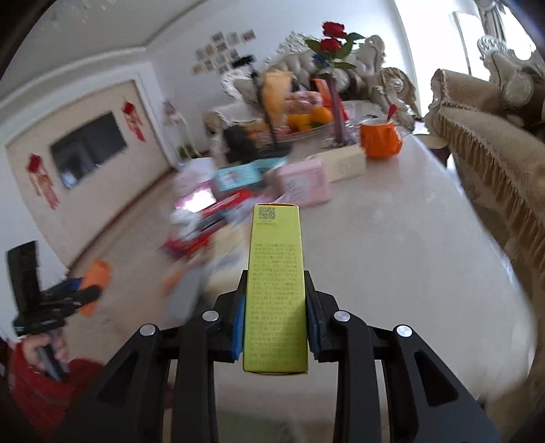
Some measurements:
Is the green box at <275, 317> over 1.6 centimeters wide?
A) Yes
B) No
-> A
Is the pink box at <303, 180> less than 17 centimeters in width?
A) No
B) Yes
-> B
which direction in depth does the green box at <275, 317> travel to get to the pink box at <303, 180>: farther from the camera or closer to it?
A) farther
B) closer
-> A
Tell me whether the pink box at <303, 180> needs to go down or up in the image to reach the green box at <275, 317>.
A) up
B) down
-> B
